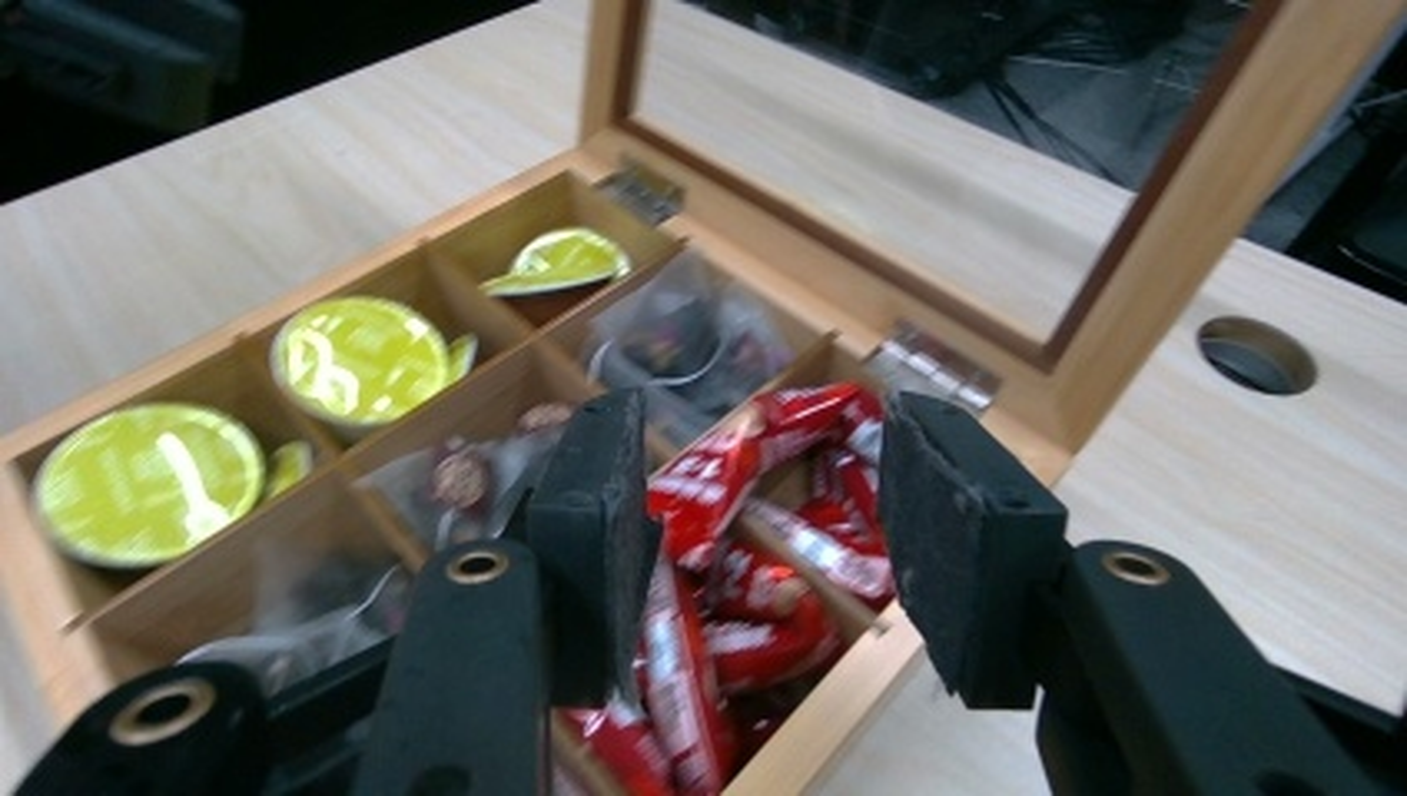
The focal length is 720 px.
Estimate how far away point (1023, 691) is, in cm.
7.4
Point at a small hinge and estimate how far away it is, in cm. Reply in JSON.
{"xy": [917, 363], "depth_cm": 22.7}
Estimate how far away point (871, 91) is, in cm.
48.3
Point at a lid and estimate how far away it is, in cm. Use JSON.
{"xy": [147, 479], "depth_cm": 21.1}
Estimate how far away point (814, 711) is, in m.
0.16
